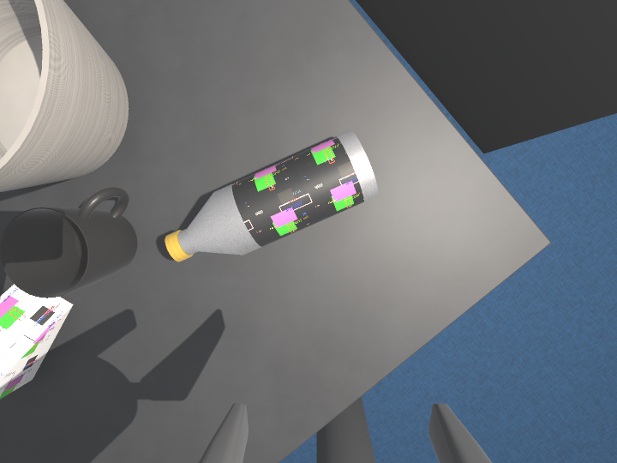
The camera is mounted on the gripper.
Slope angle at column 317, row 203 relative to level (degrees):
31
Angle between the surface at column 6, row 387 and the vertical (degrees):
0
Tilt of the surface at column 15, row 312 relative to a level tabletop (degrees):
41
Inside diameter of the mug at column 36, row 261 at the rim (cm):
7.8
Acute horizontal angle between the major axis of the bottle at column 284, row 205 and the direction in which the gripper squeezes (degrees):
24
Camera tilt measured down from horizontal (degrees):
85
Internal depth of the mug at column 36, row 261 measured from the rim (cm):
8.7
